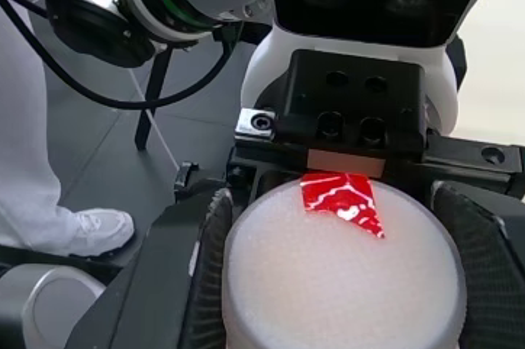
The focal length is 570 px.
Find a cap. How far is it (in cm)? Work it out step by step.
Location: (342, 294)
Endpoints: (224, 317), (463, 317)
Size in the image = 463 - 224 = 239 px
Physical size ≈ 3.4 cm
Depth = focal length * physical size / size in the image = 570 * 3.4 / 239 = 8.1 cm
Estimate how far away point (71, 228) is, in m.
1.059
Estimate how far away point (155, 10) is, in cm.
28.5
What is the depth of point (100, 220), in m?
1.116
